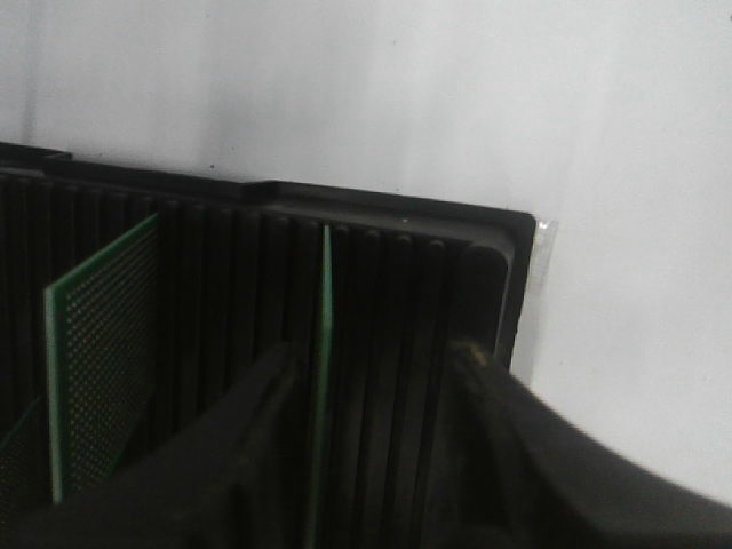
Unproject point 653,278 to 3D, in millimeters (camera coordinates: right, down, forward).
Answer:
(90, 9, 177)

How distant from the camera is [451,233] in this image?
0.16 meters

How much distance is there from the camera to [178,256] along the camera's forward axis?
18.1 cm

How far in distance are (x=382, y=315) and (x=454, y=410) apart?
56 millimetres

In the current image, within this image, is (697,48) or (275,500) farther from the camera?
(697,48)

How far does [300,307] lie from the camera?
172 mm

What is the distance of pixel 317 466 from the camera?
7.01 inches

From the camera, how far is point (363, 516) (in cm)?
18.0

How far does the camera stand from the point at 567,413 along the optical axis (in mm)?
188

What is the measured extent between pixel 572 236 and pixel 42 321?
183 millimetres

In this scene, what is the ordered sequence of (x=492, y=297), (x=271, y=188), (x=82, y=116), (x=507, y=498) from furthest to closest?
(x=82, y=116), (x=271, y=188), (x=492, y=297), (x=507, y=498)

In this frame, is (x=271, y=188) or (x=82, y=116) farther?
(x=82, y=116)

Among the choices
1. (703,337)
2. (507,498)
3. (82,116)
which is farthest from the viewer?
(82,116)

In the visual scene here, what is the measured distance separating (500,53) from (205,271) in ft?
0.39

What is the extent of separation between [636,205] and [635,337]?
0.139 feet

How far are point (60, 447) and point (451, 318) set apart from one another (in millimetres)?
100

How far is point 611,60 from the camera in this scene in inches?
6.89

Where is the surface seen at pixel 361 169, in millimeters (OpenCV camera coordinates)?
(-2, -28, 198)

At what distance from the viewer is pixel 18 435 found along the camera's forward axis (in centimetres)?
18.3

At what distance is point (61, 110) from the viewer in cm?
22.7

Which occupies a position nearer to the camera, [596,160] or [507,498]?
[507,498]

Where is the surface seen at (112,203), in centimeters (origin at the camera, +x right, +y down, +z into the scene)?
(-8.3, -1.5, 18.4)

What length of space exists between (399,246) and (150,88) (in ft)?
0.41
